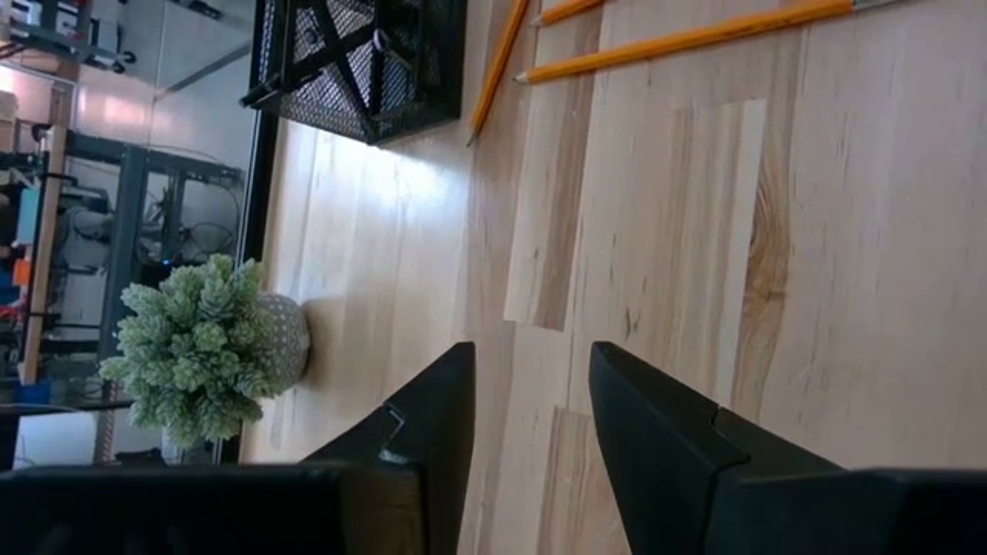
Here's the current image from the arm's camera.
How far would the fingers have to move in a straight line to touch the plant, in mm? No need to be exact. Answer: I'd put it at 339 mm.
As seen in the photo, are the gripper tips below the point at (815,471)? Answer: No.
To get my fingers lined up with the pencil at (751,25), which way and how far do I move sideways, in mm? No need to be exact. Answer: Best guess: 96 mm right.
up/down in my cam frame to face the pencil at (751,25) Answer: Shift up.
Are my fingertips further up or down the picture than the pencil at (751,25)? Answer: In the picture, the fingertips appear further down.
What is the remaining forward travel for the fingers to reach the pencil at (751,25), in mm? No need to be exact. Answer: Roughly 134 mm.
